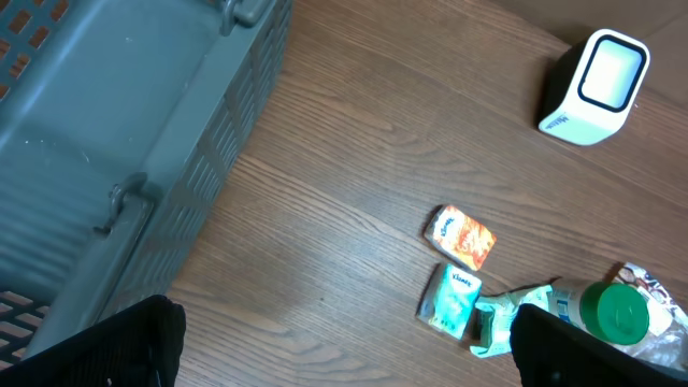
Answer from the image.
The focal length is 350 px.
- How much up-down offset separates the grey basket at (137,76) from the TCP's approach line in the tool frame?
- Up by 1.9 cm
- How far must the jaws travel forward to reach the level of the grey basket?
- 34.1 cm
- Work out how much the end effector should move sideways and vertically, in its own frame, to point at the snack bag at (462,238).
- Right by 14.2 cm and down by 16.1 cm
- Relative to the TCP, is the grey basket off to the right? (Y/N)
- N
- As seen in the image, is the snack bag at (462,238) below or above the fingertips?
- Above
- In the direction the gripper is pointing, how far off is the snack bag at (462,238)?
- 28.6 cm
